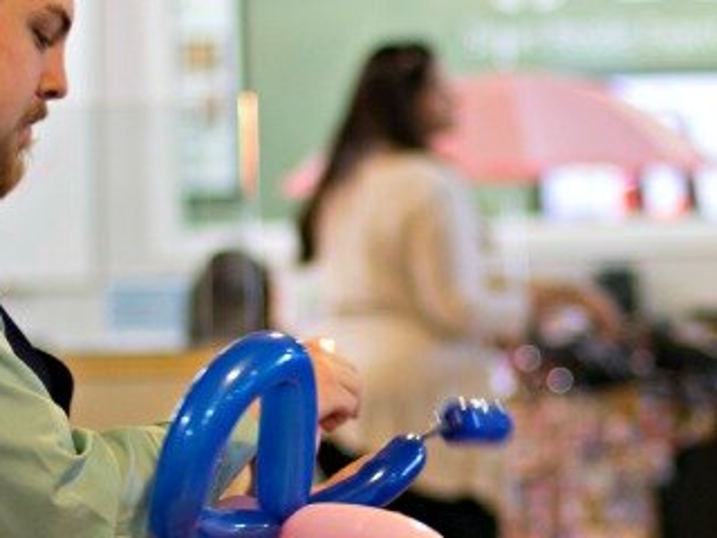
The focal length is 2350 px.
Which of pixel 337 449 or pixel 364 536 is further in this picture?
pixel 337 449

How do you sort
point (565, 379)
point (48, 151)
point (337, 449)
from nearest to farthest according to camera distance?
point (48, 151) → point (337, 449) → point (565, 379)

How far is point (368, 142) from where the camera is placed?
16.4ft

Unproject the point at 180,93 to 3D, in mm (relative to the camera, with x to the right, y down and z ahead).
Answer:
(-598, -591, 7963)

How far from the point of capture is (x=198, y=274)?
12.9 ft

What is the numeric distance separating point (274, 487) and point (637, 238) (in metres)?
6.20

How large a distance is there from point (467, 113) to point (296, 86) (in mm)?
1492

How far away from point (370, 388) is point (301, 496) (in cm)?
309

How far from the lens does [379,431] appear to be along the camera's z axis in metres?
4.88

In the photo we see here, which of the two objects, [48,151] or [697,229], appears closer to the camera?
[48,151]

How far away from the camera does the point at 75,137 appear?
12.6ft

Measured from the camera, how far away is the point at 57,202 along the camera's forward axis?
12.6 ft

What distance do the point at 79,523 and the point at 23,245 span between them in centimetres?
229

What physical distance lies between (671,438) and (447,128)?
1.63 metres

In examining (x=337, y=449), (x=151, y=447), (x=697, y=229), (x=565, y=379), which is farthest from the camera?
(x=697, y=229)

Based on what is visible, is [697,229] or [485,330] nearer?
[485,330]

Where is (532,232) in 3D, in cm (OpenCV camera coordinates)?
(59, -12, 792)

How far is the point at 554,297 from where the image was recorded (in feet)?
20.6

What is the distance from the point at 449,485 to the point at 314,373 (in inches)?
121

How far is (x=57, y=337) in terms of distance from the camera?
388cm

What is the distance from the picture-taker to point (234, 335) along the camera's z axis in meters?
3.92

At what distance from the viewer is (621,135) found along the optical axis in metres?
6.58

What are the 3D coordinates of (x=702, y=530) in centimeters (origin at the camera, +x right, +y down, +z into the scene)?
(81, 62, 553)
